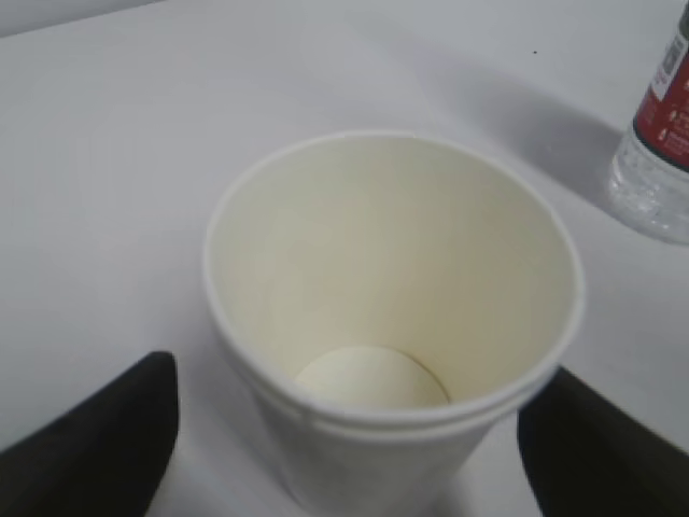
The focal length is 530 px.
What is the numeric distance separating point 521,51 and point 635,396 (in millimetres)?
243

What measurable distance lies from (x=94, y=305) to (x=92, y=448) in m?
0.128

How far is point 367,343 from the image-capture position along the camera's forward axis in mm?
175

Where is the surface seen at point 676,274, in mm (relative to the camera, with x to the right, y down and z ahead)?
(129, 13, 207)

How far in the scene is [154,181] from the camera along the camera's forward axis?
9.45 inches

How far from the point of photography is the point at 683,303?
0.197 m

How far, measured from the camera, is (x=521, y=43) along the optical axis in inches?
13.72

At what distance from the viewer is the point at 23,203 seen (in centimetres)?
22.6

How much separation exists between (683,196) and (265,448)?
0.176 meters

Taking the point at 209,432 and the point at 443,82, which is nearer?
the point at 209,432

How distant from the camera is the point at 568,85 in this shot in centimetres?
31.0

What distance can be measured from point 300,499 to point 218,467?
25 mm

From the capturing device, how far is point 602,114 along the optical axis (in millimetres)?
287

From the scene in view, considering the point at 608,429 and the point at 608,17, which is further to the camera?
the point at 608,17

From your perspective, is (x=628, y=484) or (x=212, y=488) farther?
(x=212, y=488)

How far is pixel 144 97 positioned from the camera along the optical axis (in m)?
0.293

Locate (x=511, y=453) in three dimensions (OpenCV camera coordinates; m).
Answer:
(0.048, 0.062, 0.154)

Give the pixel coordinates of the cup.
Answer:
[394, 323]
